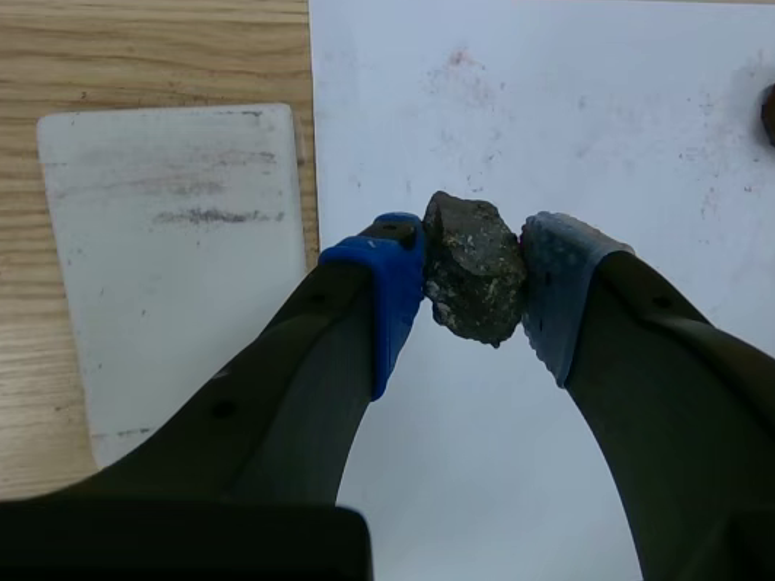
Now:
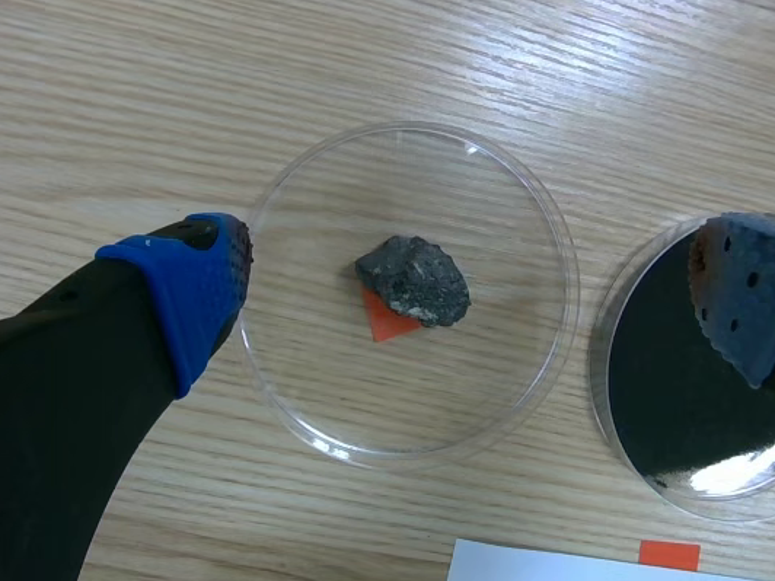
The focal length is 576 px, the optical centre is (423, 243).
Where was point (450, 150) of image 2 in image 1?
out of view
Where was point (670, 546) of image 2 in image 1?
out of view
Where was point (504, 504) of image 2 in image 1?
out of view
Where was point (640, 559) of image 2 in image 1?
out of view
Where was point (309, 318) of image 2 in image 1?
out of view
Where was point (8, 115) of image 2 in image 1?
out of view
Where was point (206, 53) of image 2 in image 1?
out of view
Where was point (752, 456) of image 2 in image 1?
out of view
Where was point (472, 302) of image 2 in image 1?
out of view
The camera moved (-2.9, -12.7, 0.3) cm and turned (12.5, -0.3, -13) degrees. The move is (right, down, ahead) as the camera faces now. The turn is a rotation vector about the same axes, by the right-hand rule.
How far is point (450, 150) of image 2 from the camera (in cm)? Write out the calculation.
Same point in image 1: out of view, so can't triangulate
Depth by eye: about 16.6 cm
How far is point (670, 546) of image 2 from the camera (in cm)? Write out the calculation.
Same point in image 1: out of view, so can't triangulate
Depth by eye: about 17.7 cm
